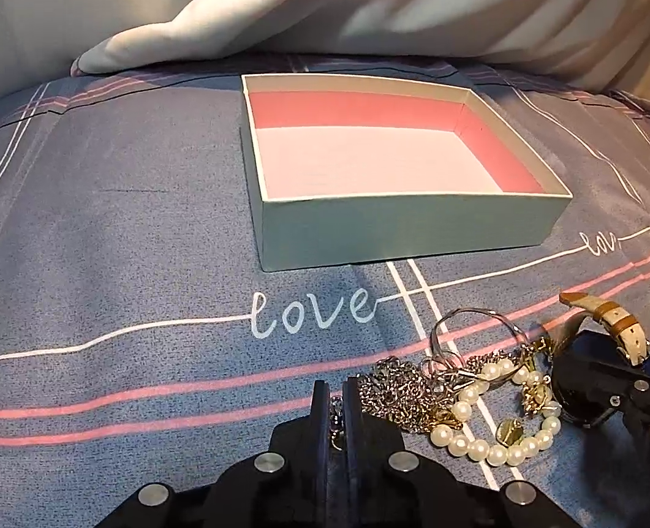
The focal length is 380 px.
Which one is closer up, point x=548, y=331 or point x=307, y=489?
point x=307, y=489
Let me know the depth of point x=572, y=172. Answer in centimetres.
roughly 30.4 cm
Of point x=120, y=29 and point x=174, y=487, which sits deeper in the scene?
point x=120, y=29
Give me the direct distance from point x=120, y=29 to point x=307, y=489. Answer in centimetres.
roughly 47.8 cm
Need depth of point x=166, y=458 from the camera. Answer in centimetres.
roughly 12.3 cm
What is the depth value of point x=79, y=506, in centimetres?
roughly 10.1 cm
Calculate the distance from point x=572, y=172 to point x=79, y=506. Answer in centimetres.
roughly 43.7 cm
